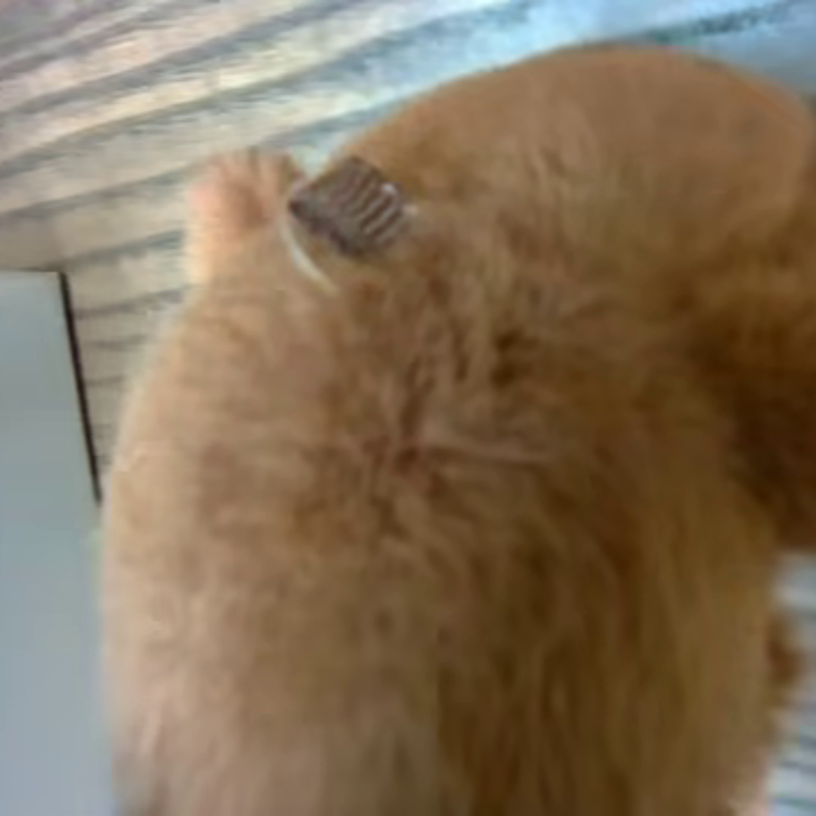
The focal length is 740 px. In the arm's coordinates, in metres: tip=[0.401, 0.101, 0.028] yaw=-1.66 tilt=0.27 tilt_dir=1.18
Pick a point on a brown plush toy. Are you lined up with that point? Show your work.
Brown plush toy: pixel (524, 395)
Spot straight below the gripper: (486, 529)
Error right in the picture ≈ 0.013 m
Error up in the picture ≈ 0.045 m
Picture right, in the arm's axes = (cos(yaw), sin(yaw)) = (cos(-1.66), sin(-1.66)) = (-0.089, -0.996)
Picture up, in the arm's axes = (-sin(yaw), cos(yaw)) = (0.996, -0.089)
Move = error right * picture right + error up * picture up = 0.013 * (-0.089, -0.996) + 0.045 * (0.996, -0.089) = (0.044, -0.017) m
Goal = tip + move = (0.401, 0.101) + (0.044, -0.017) = (0.445, 0.084) m
Length of the move = sqrt(0.044^2 + (-0.017)^2) = 0.047 m
Lined up (within 0.02 m)? 0.047 >= 0.02, so no
